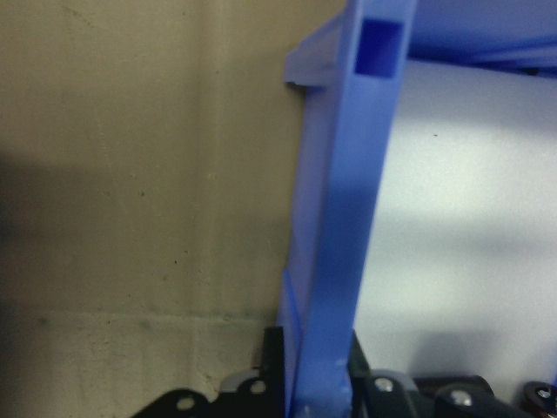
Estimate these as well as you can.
1. Give me the range from the camera to the surface at (x=136, y=170). A rough figure will do.
20cm
2. Work out how far the surface at (x=84, y=85) is from the camera's viewpoint. A rough figure will do.
19cm
3. At what distance from the camera does the surface at (x=49, y=250) appear? A rough figure will do.
21cm
